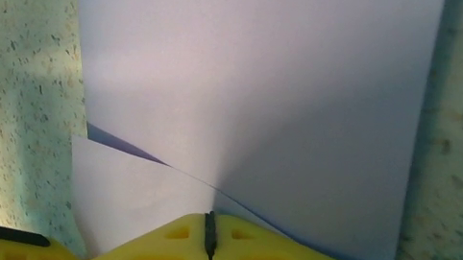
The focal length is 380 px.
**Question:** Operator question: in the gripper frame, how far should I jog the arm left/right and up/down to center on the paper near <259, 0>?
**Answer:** It's 0.009 meters right and 0.056 meters up in the gripper's frame.

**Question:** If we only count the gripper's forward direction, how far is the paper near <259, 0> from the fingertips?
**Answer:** I'd say 0.010 meters.

